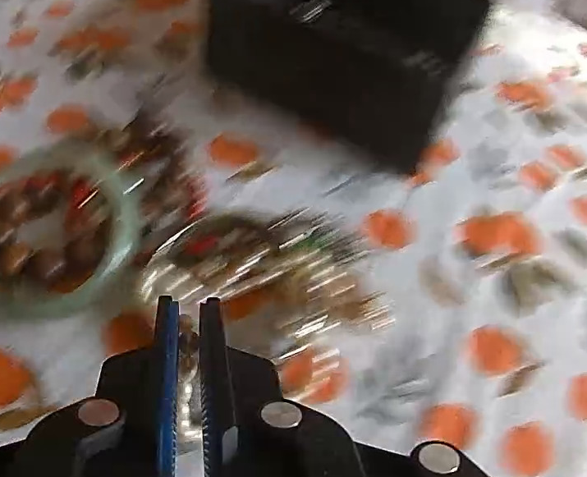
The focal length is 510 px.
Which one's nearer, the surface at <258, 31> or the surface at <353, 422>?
The surface at <353, 422>
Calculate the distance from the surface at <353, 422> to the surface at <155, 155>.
13.6 centimetres
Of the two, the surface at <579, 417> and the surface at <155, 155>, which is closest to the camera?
The surface at <579, 417>
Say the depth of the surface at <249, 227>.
18.5 centimetres
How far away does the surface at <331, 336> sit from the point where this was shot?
17.9 centimetres
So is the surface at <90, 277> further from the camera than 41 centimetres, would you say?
Nope
